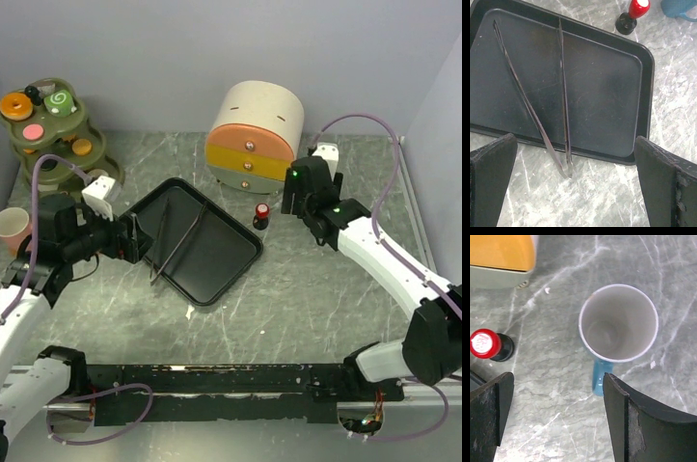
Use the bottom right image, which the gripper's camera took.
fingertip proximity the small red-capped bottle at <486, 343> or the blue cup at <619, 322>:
small red-capped bottle
